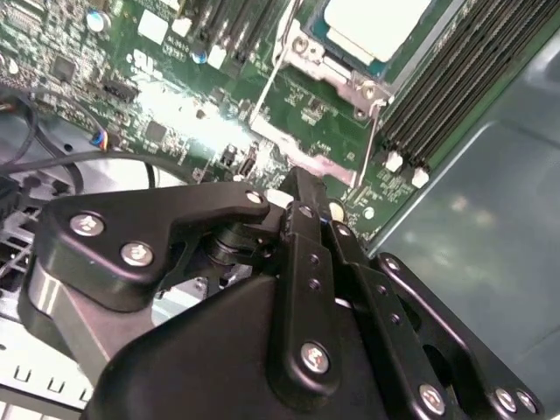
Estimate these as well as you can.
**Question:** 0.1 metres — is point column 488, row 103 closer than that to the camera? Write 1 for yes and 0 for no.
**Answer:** 0

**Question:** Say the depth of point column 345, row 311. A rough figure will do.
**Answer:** 9 centimetres.

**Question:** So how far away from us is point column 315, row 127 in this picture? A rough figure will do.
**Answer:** 21 centimetres.

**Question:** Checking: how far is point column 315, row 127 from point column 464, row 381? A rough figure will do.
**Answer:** 16 centimetres.

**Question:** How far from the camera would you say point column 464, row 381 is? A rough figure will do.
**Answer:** 9 centimetres.

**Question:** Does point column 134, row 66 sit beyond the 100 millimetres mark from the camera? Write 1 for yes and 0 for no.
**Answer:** 1

